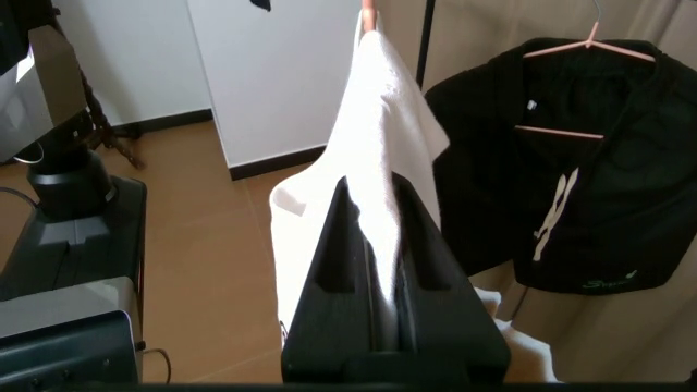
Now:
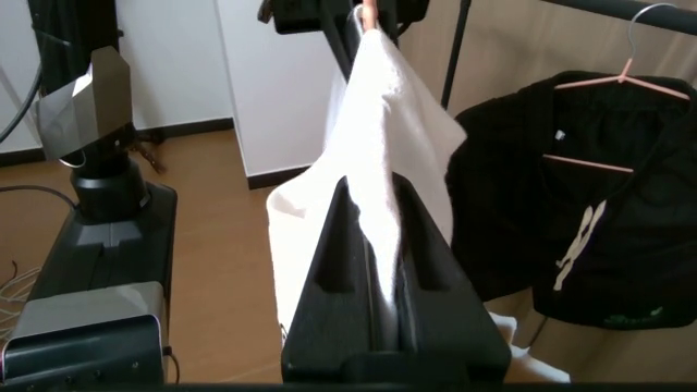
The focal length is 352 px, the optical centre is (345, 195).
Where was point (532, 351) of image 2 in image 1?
[514, 323]
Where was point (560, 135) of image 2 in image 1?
[532, 105]
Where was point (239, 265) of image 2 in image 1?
[225, 257]
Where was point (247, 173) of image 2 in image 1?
[229, 164]
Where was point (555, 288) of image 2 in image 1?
[535, 258]
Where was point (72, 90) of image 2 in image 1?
[15, 77]
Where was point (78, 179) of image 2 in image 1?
[36, 175]
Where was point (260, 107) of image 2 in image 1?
[237, 96]
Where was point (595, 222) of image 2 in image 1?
[569, 191]
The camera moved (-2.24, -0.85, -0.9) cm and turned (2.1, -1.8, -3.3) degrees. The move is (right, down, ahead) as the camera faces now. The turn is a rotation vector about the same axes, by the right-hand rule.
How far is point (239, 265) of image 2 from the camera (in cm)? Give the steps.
Match in image 1: (225, 257)
Lens distortion: small
With the camera's turn undone = (225, 257) rotated by (-2.1, 1.8, 3.3) degrees = (233, 263)
Shift in x = 233 − 239 = -6 px, too small to triangulate
Depth by eye ≈ 155.8 cm
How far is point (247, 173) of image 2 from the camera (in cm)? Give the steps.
Match in image 1: (229, 164)
Lens distortion: small
With the camera's turn undone = (229, 164) rotated by (-2.1, 1.8, 3.3) degrees = (243, 171)
Shift in x = 243 − 247 = -4 px, too small to triangulate
Depth by eye ≈ 201.9 cm
